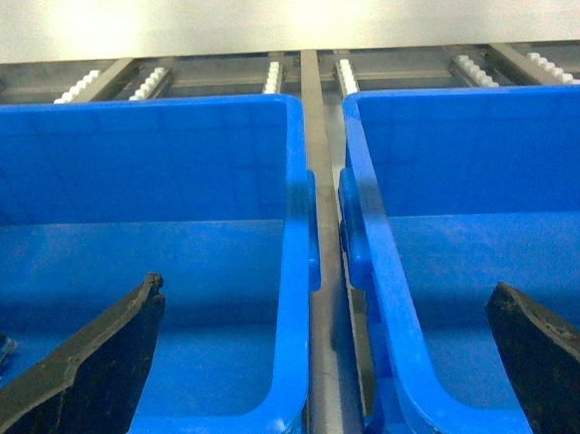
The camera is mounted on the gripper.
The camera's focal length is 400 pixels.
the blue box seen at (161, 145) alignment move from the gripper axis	left: 14.6cm, down: 8.9cm
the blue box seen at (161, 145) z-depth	42.1cm
